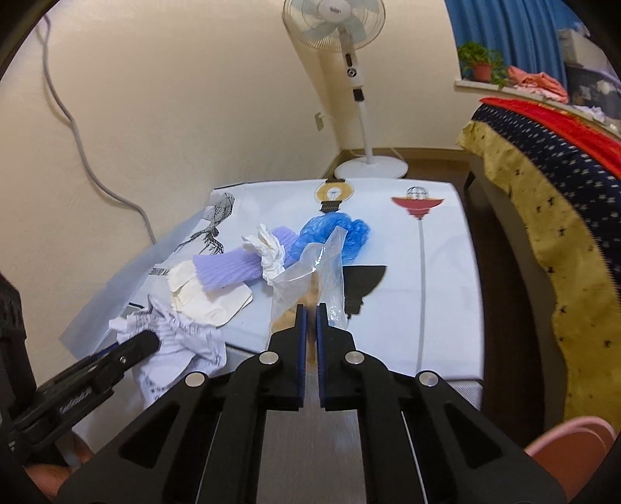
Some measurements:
> Give a pixel on a standing fan, and its distance along the optical axis in inches.
(349, 58), 32.2 inches
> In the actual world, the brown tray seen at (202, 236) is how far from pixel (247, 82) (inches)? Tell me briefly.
The camera can't see the brown tray from here.
> Locate the white printed tablecloth and estimate the distance from the camera (inches).
(439, 279), 8.3 inches
> Where in the image do you see a white crumpled tissue, and how far from the camera (in inches)?
(268, 252), 9.7 inches
